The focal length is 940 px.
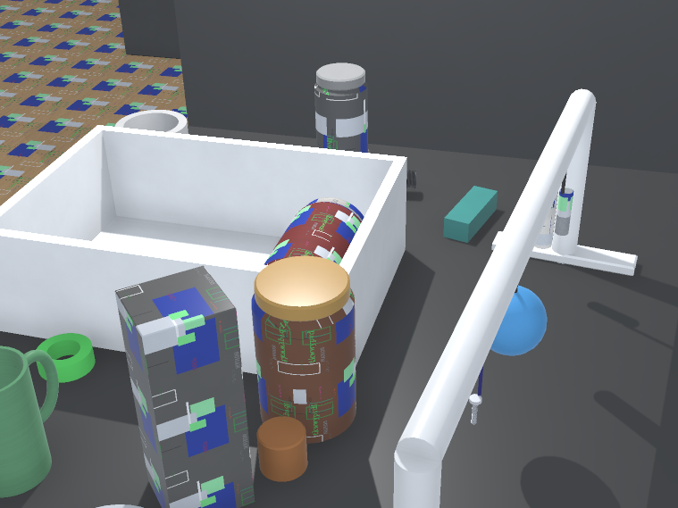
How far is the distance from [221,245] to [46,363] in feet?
1.107

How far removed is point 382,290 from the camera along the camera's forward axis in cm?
99.9

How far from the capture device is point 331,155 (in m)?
1.047

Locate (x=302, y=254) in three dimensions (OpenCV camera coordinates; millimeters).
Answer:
(-36, 0, 912)

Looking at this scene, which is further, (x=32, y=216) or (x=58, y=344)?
(x=32, y=216)

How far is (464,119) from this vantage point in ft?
4.851

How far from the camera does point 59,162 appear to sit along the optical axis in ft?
3.419

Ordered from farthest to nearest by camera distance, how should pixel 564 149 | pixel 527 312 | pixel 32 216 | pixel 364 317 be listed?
pixel 32 216, pixel 364 317, pixel 564 149, pixel 527 312

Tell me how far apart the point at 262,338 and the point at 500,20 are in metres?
0.793

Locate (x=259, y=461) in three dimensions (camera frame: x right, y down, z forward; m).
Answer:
(-0.067, 0.175, 0.792)

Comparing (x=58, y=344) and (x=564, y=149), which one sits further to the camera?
(x=58, y=344)

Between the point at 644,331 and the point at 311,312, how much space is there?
0.393 meters

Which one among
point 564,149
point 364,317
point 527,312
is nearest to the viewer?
point 527,312

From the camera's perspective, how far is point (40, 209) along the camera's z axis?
101.0 centimetres

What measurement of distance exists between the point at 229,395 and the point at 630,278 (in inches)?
20.92

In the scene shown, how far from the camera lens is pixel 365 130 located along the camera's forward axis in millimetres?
1244

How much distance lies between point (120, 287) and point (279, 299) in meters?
0.217

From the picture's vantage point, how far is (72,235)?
1.081 metres

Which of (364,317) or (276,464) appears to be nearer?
(276,464)

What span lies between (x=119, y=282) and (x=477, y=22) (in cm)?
74.6

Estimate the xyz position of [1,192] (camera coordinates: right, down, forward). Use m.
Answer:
(-0.971, -0.177, 2.695)

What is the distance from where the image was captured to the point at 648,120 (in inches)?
55.14

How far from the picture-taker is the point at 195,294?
68.2 cm
